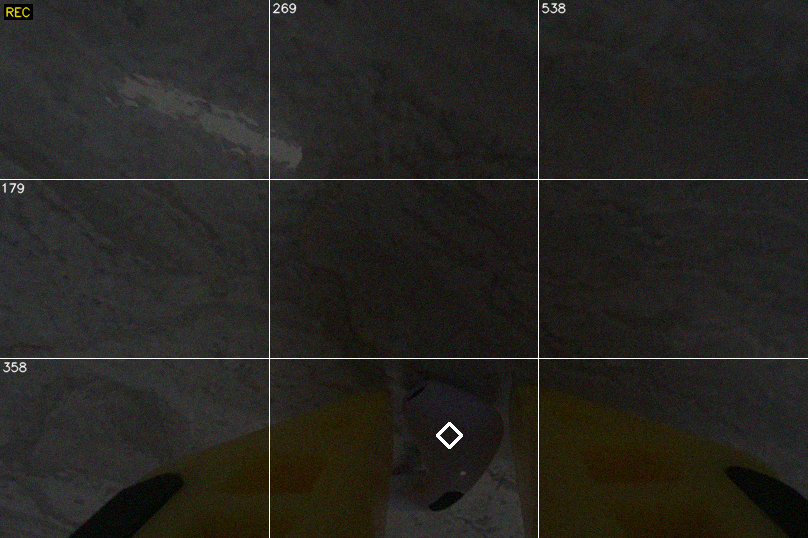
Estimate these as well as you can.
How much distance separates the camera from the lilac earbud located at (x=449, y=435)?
Around 86 millimeters.
